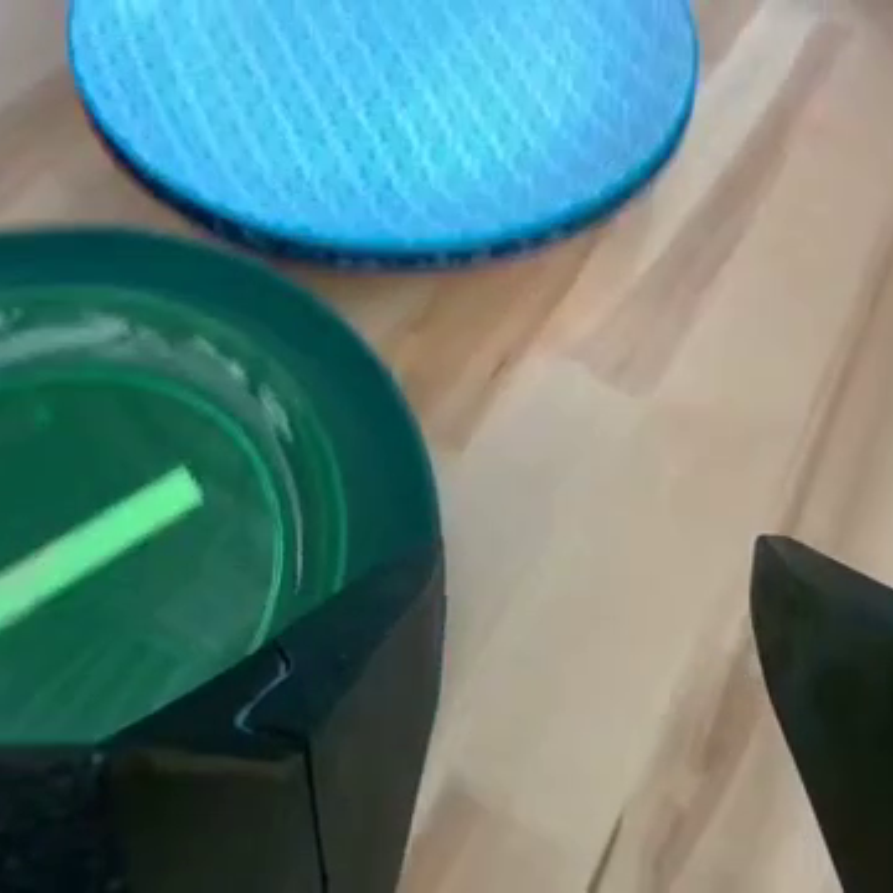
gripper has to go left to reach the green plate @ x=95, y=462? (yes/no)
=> Yes.
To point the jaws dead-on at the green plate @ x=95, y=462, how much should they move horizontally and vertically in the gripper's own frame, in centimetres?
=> Shift 13.6 centimetres left and 2.8 centimetres down.
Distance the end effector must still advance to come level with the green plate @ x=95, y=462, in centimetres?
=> 11.1 centimetres or so.
